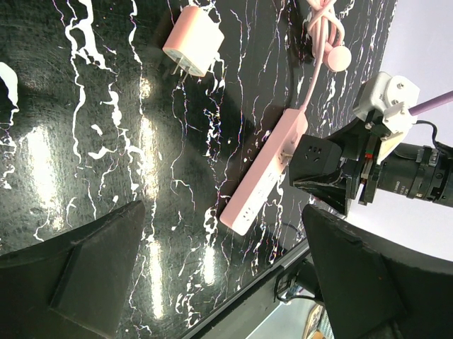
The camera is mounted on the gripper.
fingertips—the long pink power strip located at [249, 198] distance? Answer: 0.229 meters
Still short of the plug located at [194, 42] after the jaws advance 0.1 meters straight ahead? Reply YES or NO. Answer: YES
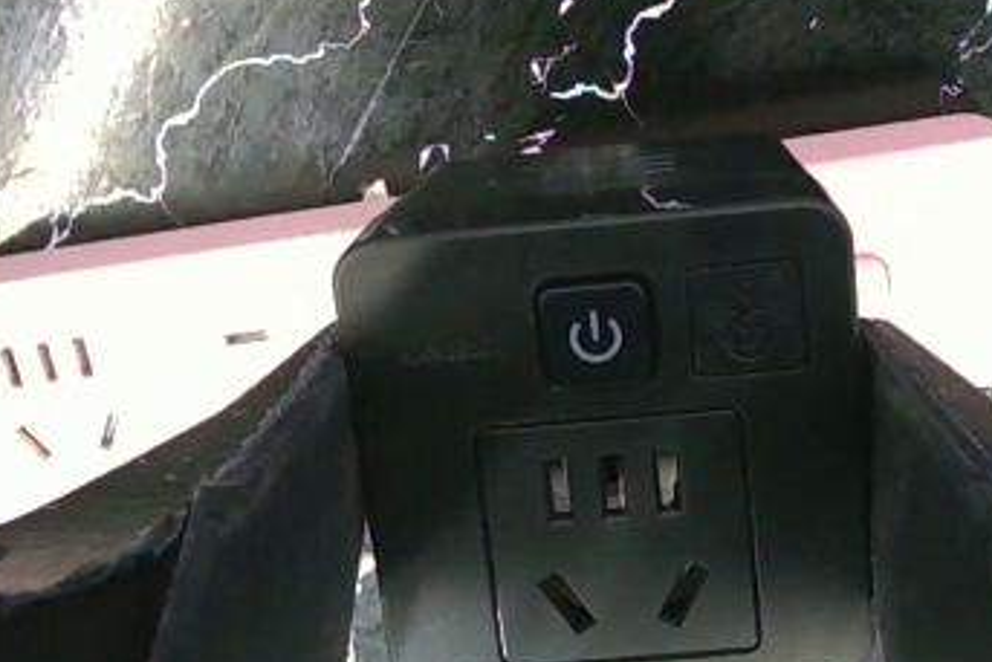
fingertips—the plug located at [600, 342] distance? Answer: 0.024 meters
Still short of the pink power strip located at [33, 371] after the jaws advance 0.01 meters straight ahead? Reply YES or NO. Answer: YES
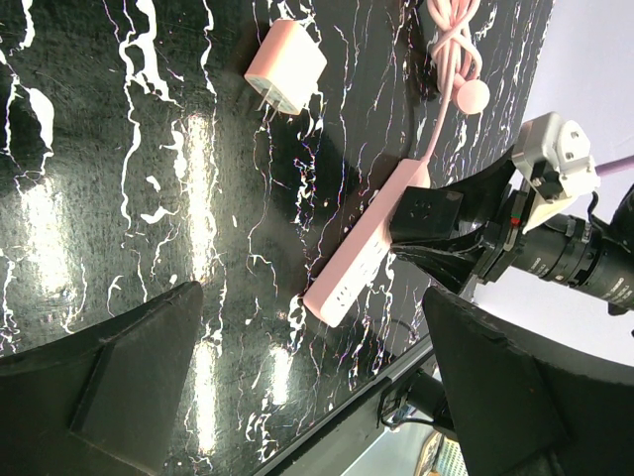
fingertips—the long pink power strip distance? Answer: 0.238 meters
